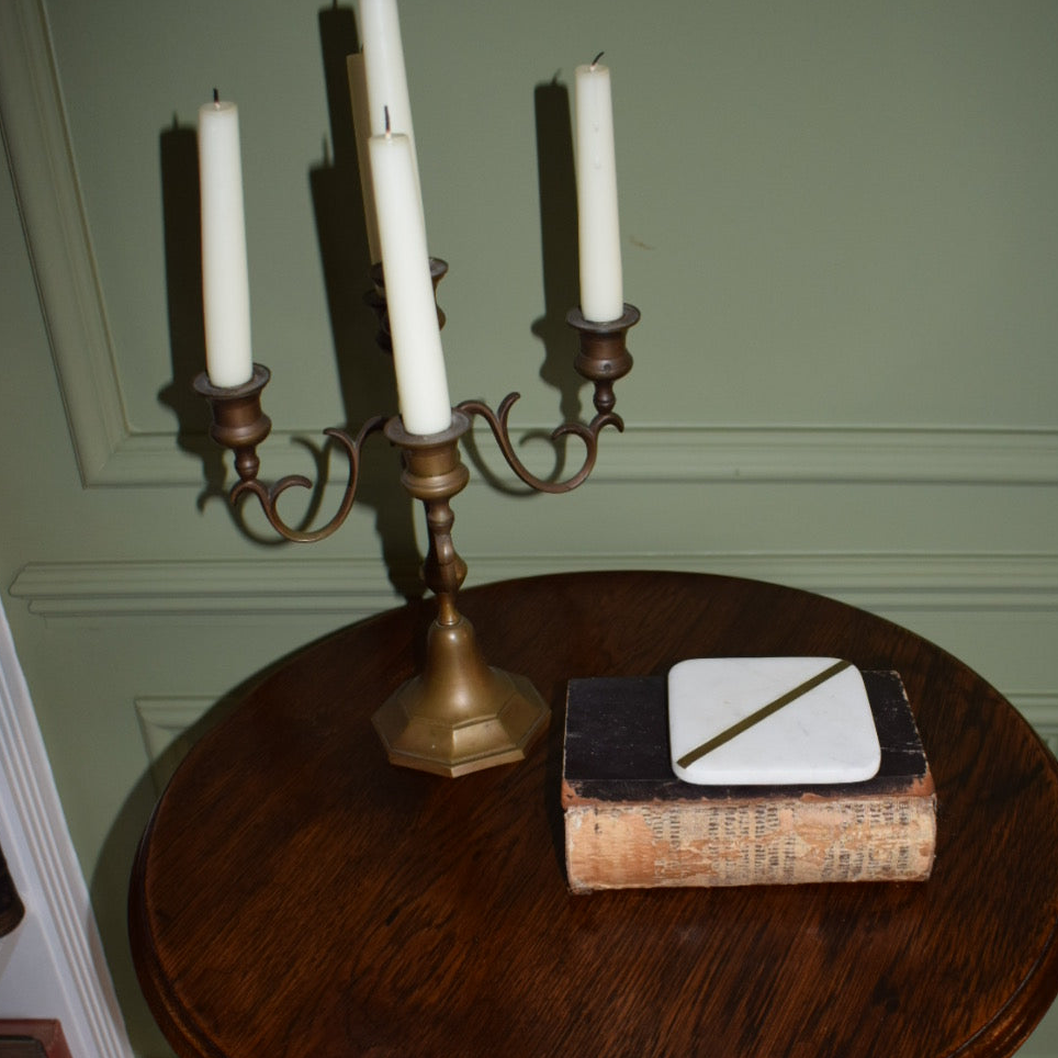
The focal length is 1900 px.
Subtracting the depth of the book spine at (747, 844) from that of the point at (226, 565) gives 0.35 m.
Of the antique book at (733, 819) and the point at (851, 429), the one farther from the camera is the point at (851, 429).
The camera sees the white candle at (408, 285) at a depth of 0.99 m.
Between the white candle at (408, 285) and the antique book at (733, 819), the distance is 0.33 m.
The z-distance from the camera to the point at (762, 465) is 1.34 m.
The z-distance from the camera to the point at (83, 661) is 1.43 m.
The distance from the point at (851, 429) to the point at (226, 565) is 0.46 m.
